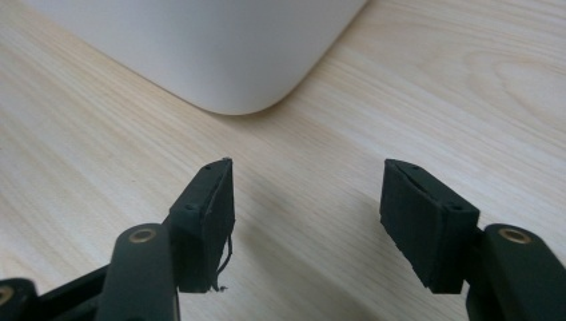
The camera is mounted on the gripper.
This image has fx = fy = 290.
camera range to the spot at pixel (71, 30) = 6 inches
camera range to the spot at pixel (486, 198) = 4 inches
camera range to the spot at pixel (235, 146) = 5 inches
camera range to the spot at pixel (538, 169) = 4 inches
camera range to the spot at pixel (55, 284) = 5 inches
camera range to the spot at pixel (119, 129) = 6 inches
